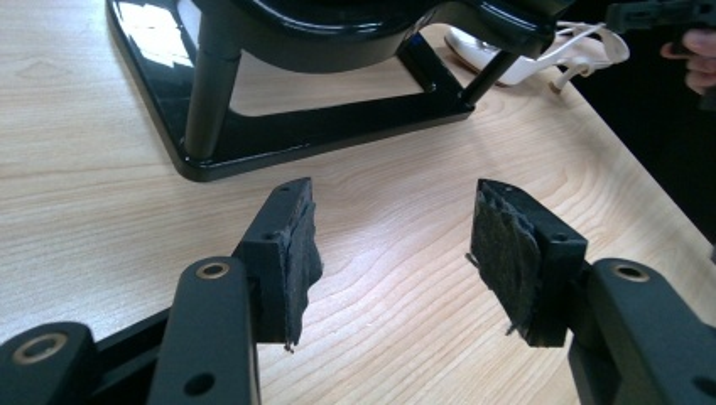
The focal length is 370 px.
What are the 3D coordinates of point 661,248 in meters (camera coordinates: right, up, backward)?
(0.327, -0.050, -0.392)

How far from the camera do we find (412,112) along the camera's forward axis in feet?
0.965

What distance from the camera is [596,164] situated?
431 mm

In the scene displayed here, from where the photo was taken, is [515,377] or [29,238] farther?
[515,377]

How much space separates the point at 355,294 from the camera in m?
0.199

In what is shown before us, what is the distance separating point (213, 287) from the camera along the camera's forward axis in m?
0.066

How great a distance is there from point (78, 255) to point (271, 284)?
4.81 inches

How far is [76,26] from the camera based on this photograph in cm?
20.6

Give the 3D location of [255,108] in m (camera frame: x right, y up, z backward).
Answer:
(-0.066, 0.060, -0.235)

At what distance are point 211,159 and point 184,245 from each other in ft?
0.152

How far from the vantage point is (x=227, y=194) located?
0.640ft

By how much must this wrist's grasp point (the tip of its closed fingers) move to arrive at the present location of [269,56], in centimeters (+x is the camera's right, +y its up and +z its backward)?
(-4.2, 5.5, -2.0)

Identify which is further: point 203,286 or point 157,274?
point 157,274

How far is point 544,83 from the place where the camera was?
488mm

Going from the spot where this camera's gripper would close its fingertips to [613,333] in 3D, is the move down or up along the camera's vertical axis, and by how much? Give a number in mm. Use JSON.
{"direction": "down", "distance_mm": 19}

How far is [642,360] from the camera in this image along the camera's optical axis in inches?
1.97

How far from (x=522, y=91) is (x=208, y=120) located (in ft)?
1.297

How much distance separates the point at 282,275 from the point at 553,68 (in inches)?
23.29

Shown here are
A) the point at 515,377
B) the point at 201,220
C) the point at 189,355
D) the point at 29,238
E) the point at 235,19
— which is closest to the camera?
the point at 189,355

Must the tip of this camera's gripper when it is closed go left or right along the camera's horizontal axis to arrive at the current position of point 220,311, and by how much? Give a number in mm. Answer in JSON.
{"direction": "left", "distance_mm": 33}

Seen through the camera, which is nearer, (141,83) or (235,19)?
(235,19)

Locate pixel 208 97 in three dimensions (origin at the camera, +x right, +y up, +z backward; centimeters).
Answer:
(-6.3, 4.5, -15.4)

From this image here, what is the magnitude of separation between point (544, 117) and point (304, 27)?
1.273 ft

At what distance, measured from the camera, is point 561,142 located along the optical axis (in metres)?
0.418

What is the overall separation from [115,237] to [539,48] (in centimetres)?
26.6

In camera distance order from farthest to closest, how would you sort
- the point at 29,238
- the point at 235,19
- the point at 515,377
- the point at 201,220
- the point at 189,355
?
the point at 515,377 → the point at 201,220 → the point at 29,238 → the point at 235,19 → the point at 189,355

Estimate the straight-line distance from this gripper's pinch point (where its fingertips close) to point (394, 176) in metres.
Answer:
0.152
